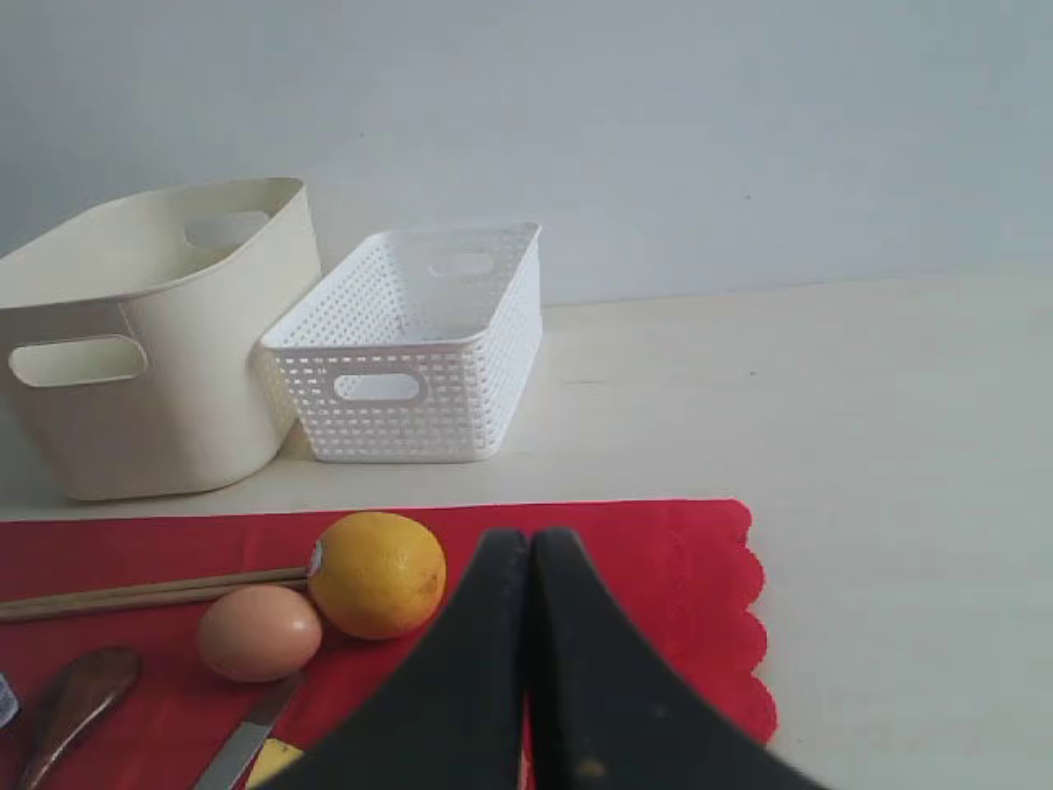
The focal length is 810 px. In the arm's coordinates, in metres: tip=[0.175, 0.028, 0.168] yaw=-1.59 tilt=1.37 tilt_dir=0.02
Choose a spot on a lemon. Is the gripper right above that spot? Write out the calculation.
Lemon: at (379, 573)
Going straight down, the gripper lands: below the picture
Offset right in the picture ≈ -0.089 m
Offset up in the picture ≈ 0.170 m
Picture right, in the arm's axes = (cos(yaw), sin(yaw)) = (cos(-1.59), sin(-1.59)) = (-0.019, -1.000)
Picture up, in the arm's axes = (-sin(yaw), cos(yaw)) = (1.000, -0.019)
Move = offset right × picture right + offset up × picture up = -0.089 × (-0.019, -1.000) + 0.170 × (1.000, -0.019) = (0.172, 0.086) m
Goal = tip + move = (0.175, 0.028) + (0.172, 0.086) = (0.347, 0.114) m
Length of the move = √(0.172² + 0.086²) = 0.192 m
Lined up (within 0.02 m)? 0.192 ≥ 0.02, so no
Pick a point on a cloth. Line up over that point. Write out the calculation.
Cloth: at (691, 568)
Going straight down, the gripper lands: below the picture
Offset right in the picture ≈ 0.050 m
Offset up in the picture ≈ 0.195 m
Picture right, in the arm's axes = (cos(yaw), sin(yaw)) = (cos(-1.59), sin(-1.59)) = (-0.019, -1.000)
Picture up, in the arm's axes = (-sin(yaw), cos(yaw)) = (1.000, -0.019)
Move = offset right × picture right + offset up × picture up = 0.050 × (-0.019, -1.000) + 0.195 × (1.000, -0.019) = (0.194, -0.054) m
Goal = tip + move = (0.175, 0.028) + (0.194, -0.054) = (0.369, -0.026) m
Length of the move = √(0.194² + (-0.054)²) = 0.201 m
Lined up already (within 0.02 m)? 0.201 ≥ 0.02, so no
